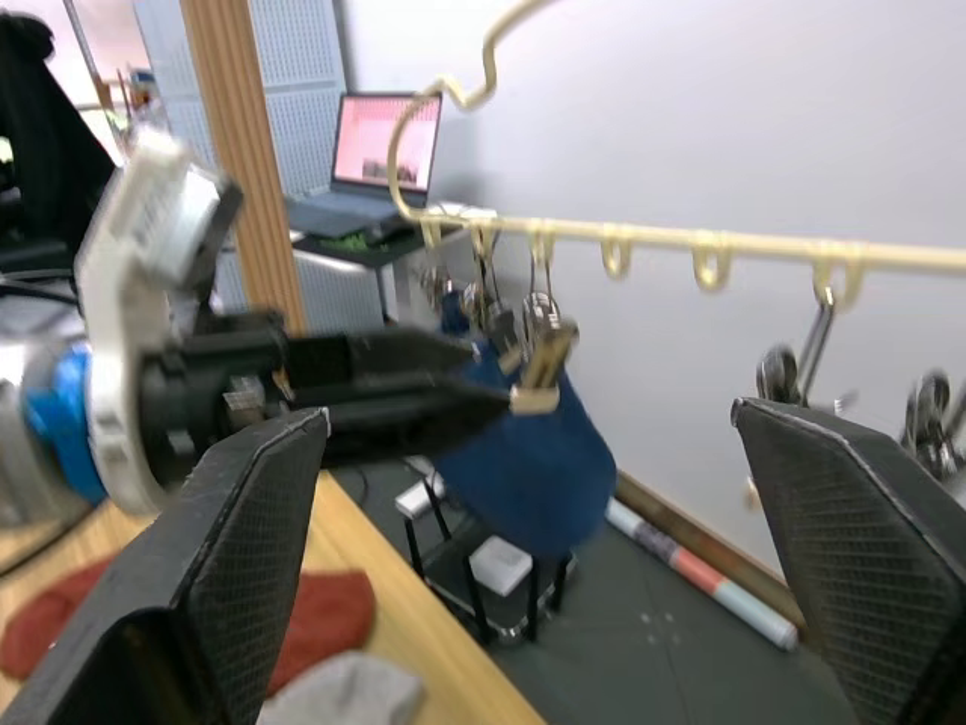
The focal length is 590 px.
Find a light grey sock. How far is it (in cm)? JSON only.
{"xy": [356, 687], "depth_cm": 33.8}
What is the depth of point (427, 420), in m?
0.17
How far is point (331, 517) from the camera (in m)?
0.45
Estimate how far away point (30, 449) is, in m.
0.16
